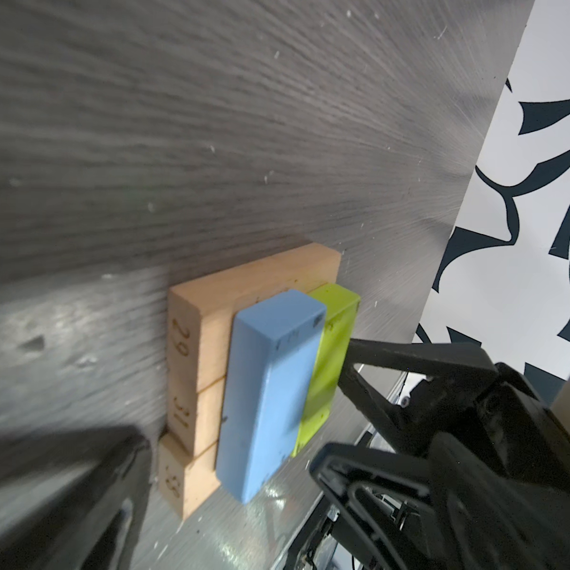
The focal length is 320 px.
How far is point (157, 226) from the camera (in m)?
0.077
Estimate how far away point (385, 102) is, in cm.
15.4
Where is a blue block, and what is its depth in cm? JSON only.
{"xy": [279, 327], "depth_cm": 8.9}
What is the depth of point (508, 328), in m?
0.531
